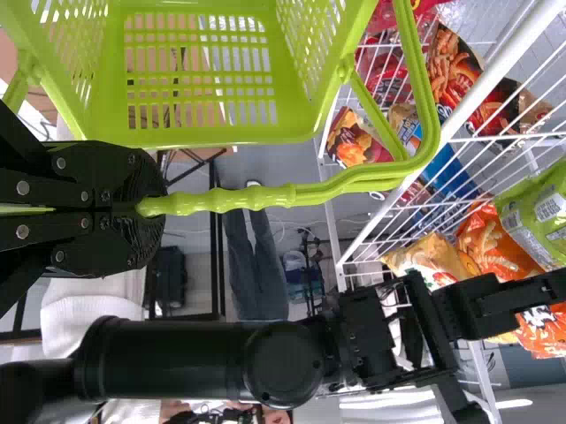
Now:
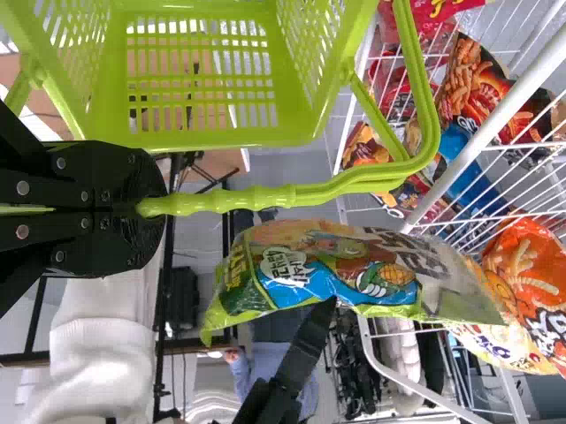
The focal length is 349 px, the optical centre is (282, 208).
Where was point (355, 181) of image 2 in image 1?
moved
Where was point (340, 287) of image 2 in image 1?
moved
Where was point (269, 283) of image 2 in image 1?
moved
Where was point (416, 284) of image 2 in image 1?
moved
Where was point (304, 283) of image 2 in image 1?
moved
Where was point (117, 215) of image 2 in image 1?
on the gripper
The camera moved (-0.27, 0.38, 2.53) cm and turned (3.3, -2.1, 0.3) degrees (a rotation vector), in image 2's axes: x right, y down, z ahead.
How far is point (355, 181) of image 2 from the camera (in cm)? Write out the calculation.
In image 1: it moved, so can't triangulate
Depth by eye ≈ 19.2 cm
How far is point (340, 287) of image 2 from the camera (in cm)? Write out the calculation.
In image 1: it moved, so can't triangulate
Depth by eye ≈ 25.7 cm
